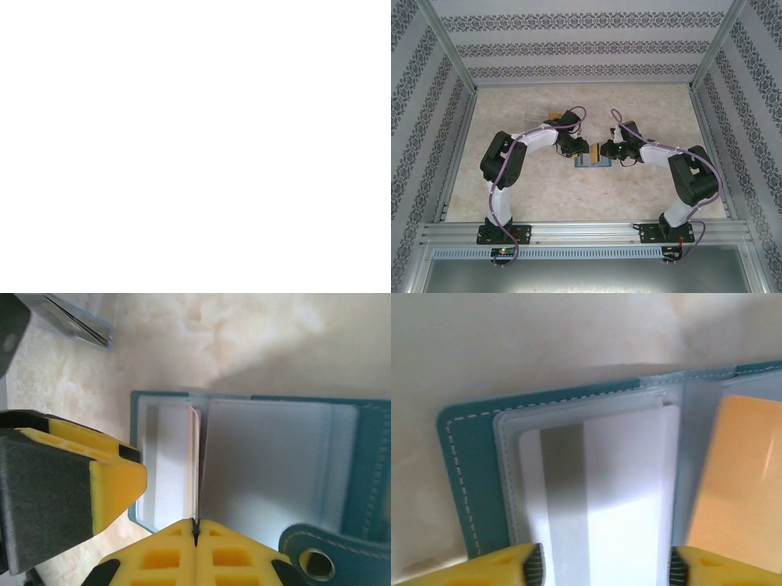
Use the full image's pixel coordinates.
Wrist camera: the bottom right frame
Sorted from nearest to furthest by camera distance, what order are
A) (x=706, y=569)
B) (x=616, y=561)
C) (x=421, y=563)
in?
1. (x=706, y=569)
2. (x=421, y=563)
3. (x=616, y=561)

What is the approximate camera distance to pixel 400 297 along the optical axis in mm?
71

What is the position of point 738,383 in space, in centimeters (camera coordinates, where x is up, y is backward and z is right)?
(2.1, -11.8, 5.8)

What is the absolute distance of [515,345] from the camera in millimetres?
84

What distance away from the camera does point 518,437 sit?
0.277ft

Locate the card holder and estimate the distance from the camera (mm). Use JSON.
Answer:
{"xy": [466, 481], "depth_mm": 87}

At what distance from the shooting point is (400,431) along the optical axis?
3.13 inches

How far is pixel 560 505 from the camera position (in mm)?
96

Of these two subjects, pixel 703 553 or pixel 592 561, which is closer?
pixel 703 553

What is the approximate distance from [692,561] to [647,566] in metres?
0.048

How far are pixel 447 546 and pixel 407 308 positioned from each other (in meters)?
0.064

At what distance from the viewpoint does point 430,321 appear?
74 millimetres

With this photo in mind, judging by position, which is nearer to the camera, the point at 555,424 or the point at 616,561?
the point at 555,424

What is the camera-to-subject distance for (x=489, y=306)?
0.078m

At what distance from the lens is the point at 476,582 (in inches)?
2.80

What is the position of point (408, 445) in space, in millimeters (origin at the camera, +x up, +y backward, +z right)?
(-2, -81, -44)

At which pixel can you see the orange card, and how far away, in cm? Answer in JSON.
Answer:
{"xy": [753, 481], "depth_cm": 9.9}

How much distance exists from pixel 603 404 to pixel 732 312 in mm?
60
